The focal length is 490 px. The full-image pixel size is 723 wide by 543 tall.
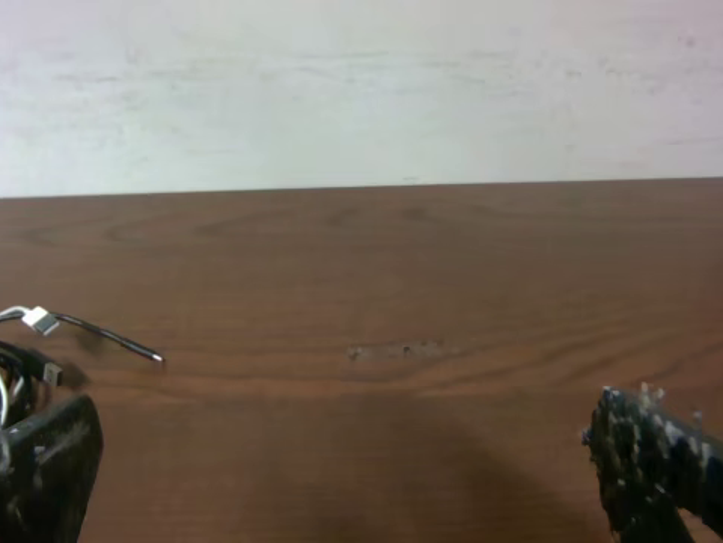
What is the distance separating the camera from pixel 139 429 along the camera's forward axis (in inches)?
11.79

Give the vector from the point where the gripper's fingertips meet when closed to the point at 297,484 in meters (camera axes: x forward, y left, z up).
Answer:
(0.175, 0.030, -0.084)

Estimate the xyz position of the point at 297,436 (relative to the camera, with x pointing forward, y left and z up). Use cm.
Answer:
(29.7, 3.9, -10.1)

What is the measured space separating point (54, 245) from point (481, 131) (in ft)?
1.628

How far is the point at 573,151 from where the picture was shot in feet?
2.015

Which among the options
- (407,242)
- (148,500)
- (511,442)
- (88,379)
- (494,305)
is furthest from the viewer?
(407,242)

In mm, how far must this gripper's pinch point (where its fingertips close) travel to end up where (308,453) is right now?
207

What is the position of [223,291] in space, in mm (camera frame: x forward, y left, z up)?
(427, 122, -18)

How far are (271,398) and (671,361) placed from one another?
0.920ft

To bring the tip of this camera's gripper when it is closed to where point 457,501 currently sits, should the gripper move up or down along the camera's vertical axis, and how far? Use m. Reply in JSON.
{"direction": "down", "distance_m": 0.088}

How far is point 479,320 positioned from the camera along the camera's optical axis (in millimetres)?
393

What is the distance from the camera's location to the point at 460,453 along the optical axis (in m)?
0.288

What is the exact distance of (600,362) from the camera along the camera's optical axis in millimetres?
354

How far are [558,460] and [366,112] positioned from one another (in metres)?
0.425

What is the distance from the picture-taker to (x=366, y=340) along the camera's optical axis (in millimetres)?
373

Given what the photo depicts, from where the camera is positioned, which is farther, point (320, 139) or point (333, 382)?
point (320, 139)

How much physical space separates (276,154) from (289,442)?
392mm

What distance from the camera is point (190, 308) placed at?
0.405m

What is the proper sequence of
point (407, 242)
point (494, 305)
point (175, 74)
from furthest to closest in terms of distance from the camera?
1. point (175, 74)
2. point (407, 242)
3. point (494, 305)

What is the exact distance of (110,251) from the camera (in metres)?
0.486

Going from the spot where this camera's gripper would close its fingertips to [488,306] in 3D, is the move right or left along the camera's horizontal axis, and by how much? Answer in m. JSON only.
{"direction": "right", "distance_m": 0.109}

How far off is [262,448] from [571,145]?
520 millimetres

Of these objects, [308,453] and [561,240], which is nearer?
[308,453]

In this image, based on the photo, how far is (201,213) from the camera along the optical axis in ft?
1.827

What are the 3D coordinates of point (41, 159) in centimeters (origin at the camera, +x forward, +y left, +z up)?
(57.6, 39.3, 13.8)

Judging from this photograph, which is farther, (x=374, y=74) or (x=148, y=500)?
(x=374, y=74)

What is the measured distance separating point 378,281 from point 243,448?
200 mm
